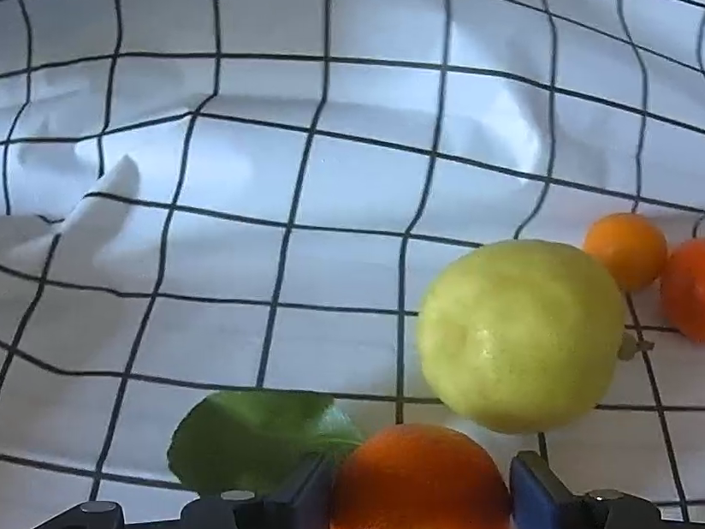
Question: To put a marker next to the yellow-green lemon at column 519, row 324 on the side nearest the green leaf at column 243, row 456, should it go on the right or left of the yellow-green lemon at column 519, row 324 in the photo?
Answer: Left.

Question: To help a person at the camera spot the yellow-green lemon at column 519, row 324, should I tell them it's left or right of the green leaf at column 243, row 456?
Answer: Right.

